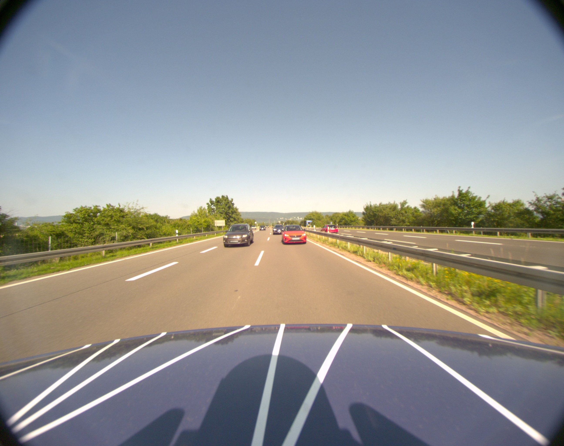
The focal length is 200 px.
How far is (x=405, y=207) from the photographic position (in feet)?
115

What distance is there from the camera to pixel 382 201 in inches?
1579

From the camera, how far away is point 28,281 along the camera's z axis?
7.04 meters

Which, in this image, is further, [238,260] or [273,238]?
[273,238]

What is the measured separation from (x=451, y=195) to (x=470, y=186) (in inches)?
123

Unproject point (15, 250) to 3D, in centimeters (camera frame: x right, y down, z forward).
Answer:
(-1315, 122, 972)

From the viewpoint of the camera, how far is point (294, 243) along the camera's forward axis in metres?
16.1

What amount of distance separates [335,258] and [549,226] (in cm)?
2132

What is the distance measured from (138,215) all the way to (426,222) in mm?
35277

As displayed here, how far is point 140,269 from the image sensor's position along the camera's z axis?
8149 millimetres

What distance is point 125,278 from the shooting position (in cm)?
676

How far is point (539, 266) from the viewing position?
738 centimetres

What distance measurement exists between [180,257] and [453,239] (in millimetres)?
20891

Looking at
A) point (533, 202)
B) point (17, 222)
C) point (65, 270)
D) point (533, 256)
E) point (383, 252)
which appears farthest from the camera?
point (533, 202)

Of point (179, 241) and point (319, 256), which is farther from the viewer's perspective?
point (179, 241)

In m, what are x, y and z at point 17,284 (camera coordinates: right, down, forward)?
(-8.90, 1.99, 6.65)

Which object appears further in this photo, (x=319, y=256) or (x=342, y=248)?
(x=342, y=248)

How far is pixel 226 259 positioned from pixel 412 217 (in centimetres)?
3509

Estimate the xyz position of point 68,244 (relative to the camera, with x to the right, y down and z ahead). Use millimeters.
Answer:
(-14020, 1266, 12960)

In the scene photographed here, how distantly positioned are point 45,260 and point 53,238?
351 cm

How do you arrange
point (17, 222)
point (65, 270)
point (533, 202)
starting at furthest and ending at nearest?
point (533, 202), point (17, 222), point (65, 270)

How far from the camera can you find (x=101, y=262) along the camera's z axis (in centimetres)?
1005

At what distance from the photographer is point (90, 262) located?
32.1 feet
